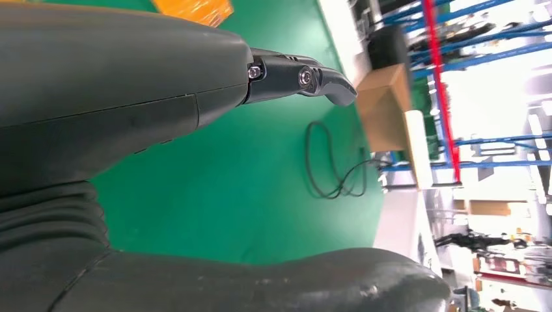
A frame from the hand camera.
> What depth would a depth sensor at the camera report for the surface at (381, 47) (cm)? No need to be exact. Reply in plain English.
Around 93 cm.
